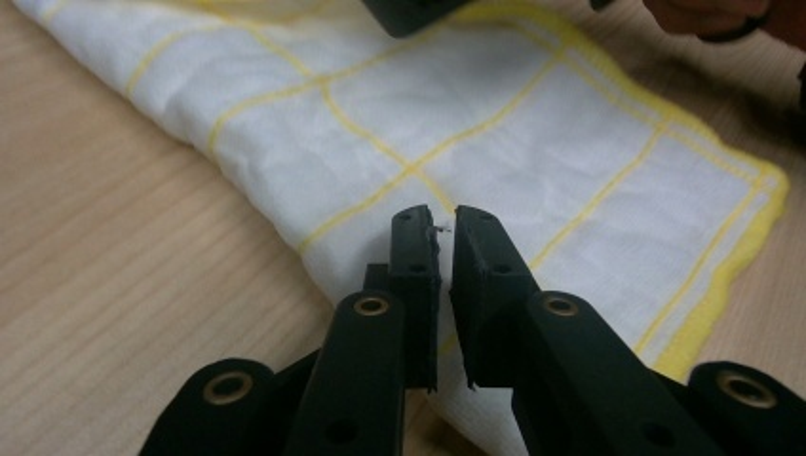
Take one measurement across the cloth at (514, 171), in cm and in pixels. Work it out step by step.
Real span ≈ 23.5 cm
Endpoints: (103, 80), (769, 228)
Span in pixels = √((769 − 103)² + (228 − 80)²) = 682 px
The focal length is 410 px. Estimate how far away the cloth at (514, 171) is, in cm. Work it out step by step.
Depth = focal length × real span ÷ span in pixels = 410 × 23.5 ÷ 682 = 14.1 cm
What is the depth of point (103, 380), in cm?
9.8
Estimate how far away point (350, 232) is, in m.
0.103
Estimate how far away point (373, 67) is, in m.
0.164
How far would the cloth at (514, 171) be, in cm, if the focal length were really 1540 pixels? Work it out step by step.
Depth = focal length × real span ÷ span in pixels = 1540 × 23.5 ÷ 682 = 53.1 cm
